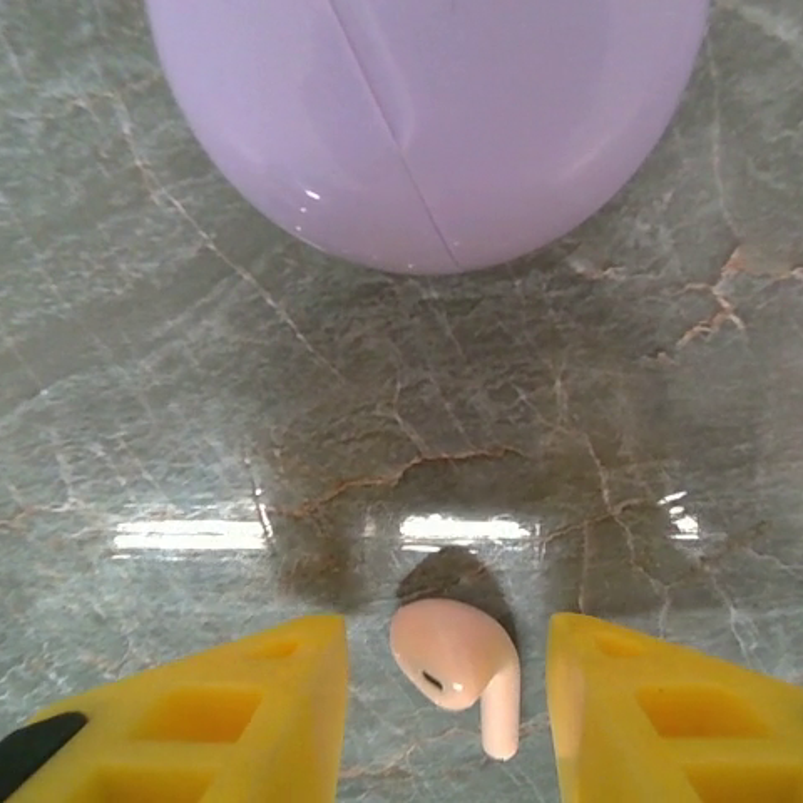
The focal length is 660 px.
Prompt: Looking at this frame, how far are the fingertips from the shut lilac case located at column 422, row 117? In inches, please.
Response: 2.8 inches.

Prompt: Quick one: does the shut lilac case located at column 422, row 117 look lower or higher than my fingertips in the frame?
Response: Higher.

